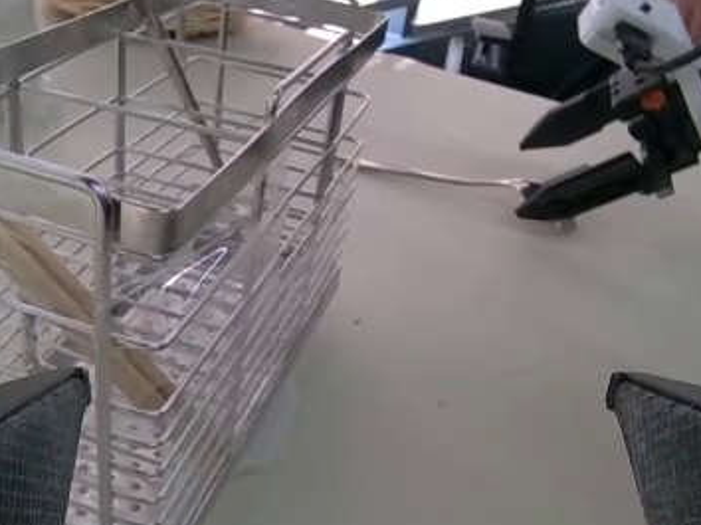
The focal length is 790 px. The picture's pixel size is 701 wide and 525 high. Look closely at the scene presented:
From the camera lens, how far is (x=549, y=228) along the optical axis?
512 mm

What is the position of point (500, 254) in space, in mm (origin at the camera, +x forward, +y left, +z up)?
(472, -86, 4)

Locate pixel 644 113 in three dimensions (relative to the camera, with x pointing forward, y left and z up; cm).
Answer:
(44.6, -15.7, 7.9)

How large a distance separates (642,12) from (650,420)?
406 mm

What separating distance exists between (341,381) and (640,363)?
15.7 cm

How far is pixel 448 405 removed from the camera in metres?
0.34

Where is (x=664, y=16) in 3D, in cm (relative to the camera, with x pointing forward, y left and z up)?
(45.6, -17.0, 13.3)

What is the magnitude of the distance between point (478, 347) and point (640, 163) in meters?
0.16

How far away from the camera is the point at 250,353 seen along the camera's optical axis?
0.25m

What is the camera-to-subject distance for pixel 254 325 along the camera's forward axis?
24.5 cm

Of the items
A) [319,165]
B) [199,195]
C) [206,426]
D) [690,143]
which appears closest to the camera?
[199,195]

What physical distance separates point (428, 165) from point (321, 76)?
333 mm

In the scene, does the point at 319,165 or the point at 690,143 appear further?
the point at 690,143

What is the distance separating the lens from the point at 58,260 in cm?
20.2

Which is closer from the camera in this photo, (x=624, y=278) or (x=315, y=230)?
(x=315, y=230)

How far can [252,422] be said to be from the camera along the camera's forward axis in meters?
0.28

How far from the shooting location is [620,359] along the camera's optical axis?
0.40m

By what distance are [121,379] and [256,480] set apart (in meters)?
0.08

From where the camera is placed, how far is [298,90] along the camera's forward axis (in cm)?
22.2

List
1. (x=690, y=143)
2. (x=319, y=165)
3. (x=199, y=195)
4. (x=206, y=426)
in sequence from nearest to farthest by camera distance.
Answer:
(x=199, y=195)
(x=206, y=426)
(x=319, y=165)
(x=690, y=143)

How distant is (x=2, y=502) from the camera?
0.07 meters

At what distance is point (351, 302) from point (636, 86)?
0.20 meters
